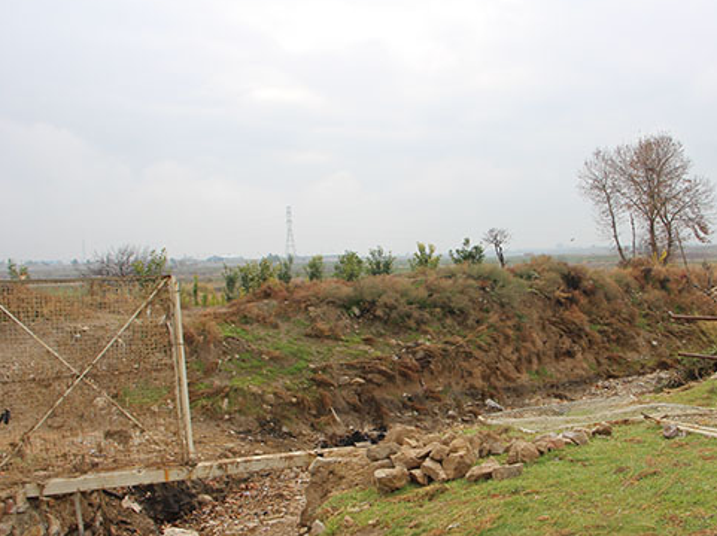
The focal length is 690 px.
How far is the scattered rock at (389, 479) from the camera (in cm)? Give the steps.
Edge pixels: (373, 479), (410, 479)
True size ≈ 39.0 cm
Size in the image = 410 − 373 = 37 px
Depth = focal length × true size / size in the image = 690 × 39.0 / 37 = 727.3 cm
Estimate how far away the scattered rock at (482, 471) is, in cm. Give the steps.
Edge pixels: (464, 478), (501, 467)
True size ≈ 38.3 cm
Size in the image = √((501 − 464)² + (478 − 467)²) = 39 px
Depth = focal length × true size / size in the image = 690 × 38.3 / 39 = 677.6 cm
